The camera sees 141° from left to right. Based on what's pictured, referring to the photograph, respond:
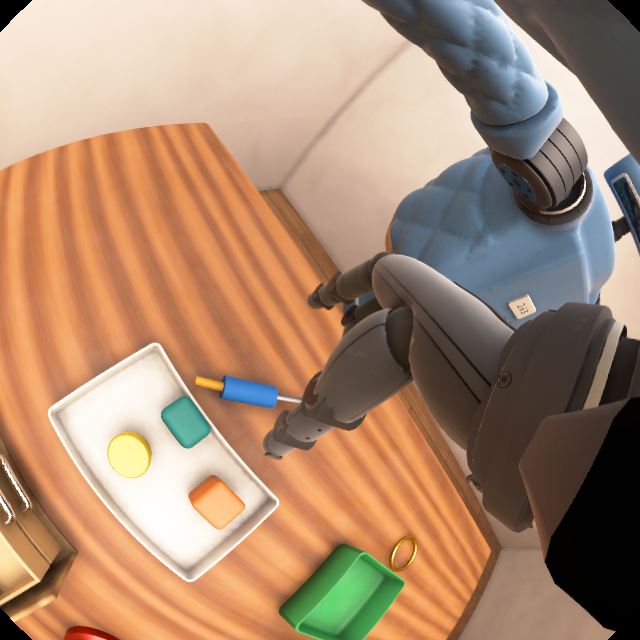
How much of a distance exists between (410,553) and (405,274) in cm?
49.8

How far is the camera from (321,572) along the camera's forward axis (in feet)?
0.705

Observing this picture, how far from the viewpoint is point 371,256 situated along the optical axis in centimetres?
148.8

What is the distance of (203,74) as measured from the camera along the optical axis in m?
0.524

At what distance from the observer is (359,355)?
89mm

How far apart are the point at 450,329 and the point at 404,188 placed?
136.0cm

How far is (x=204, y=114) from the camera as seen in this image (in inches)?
27.81

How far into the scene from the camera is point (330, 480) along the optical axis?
294 millimetres

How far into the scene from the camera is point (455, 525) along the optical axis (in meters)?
0.395

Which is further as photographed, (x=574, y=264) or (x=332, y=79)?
(x=332, y=79)

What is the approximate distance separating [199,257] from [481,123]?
1.195ft

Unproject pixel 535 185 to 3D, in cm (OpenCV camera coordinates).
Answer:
(22.5, -14.1, 17.8)

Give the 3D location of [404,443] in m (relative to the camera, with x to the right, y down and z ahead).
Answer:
(0.144, 0.211, 0.393)

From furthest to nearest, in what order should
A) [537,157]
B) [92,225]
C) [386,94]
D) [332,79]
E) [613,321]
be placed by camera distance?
[386,94], [332,79], [92,225], [537,157], [613,321]

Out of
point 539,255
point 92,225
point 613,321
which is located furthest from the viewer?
point 539,255

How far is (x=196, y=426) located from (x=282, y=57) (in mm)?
1164

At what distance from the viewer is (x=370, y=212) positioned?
53.45 inches

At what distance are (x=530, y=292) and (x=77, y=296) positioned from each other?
1.998 feet

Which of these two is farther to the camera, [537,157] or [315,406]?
[537,157]

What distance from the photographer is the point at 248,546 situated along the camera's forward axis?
0.667ft

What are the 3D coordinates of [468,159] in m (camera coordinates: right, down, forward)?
(0.262, -0.283, 0.344)

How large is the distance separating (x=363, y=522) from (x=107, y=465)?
1.097 feet

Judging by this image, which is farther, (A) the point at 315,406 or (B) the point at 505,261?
(B) the point at 505,261
